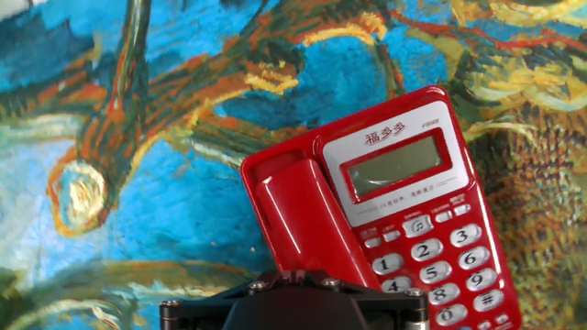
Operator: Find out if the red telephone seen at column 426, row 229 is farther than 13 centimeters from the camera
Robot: yes
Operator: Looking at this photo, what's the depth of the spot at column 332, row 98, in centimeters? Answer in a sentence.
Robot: The range from the camera to the spot at column 332, row 98 is 35.8 centimeters.
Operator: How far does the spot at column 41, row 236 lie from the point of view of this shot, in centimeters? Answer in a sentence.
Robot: In camera coordinates, the spot at column 41, row 236 has a depth of 37.3 centimeters.
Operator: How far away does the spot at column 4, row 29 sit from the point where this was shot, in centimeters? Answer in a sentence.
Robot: From the viewpoint of this photo, the spot at column 4, row 29 is 37.5 centimeters away.
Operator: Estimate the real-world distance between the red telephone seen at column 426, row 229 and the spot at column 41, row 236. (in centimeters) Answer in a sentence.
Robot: Going straight from the red telephone seen at column 426, row 229 to the spot at column 41, row 236 covers 33.3 centimeters.
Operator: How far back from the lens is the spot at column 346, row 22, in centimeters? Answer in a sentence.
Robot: The distance from the camera to the spot at column 346, row 22 is 36.0 centimeters.
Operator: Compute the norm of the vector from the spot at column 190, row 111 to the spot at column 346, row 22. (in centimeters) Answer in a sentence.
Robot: As the crow flies, the spot at column 190, row 111 to the spot at column 346, row 22 is 15.7 centimeters.
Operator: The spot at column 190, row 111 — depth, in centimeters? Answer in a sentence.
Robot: The spot at column 190, row 111 lies at roughly 36.7 centimeters from the camera.
